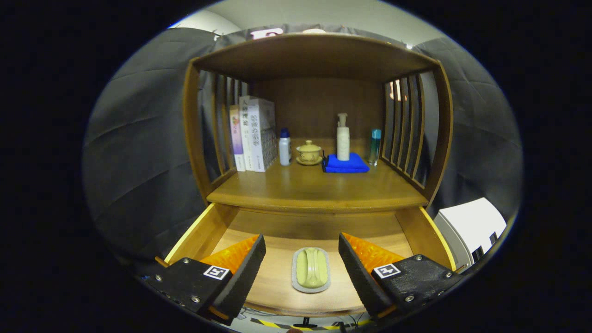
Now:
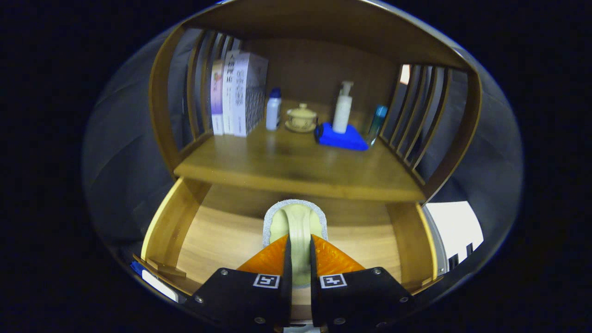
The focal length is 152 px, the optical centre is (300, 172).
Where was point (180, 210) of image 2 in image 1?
[210, 228]
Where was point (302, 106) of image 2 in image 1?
[308, 142]
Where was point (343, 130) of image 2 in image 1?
[346, 158]
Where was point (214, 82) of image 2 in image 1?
[233, 125]
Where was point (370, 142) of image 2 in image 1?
[373, 164]
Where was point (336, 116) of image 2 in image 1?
[338, 147]
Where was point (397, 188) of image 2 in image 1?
[401, 197]
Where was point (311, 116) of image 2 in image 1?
[317, 150]
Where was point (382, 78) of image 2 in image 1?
[371, 103]
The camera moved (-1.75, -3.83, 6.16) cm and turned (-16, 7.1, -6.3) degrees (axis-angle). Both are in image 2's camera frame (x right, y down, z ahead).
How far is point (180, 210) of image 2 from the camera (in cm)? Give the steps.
In image 1: (210, 228)
Lens distortion: too large to triangulate
Depth by eye ≈ 22.0 cm
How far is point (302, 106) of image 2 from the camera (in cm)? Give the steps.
In image 1: (308, 142)
Lens distortion: too large to triangulate
Depth by eye ≈ 39.0 cm
